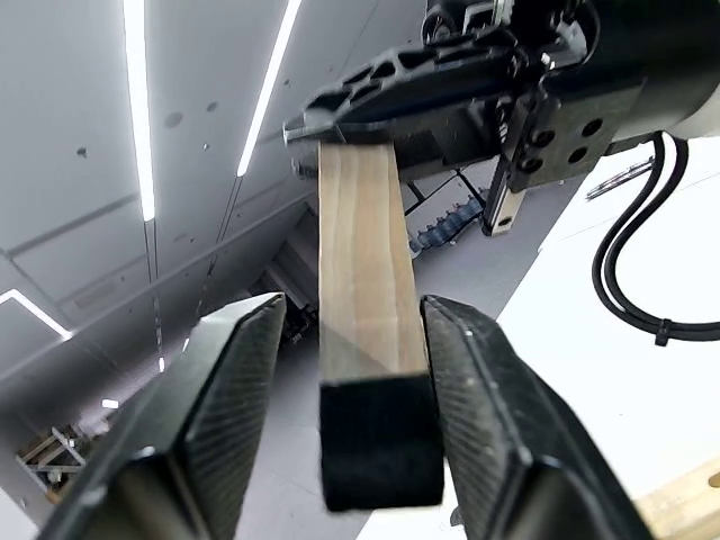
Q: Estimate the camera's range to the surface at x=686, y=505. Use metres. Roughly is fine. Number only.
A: 0.25
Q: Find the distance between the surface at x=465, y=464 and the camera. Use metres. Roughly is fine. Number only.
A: 0.07
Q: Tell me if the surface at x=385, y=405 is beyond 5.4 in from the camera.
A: No
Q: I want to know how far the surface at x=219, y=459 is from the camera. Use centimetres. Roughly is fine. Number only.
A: 6
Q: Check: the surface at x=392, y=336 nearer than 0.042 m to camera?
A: No
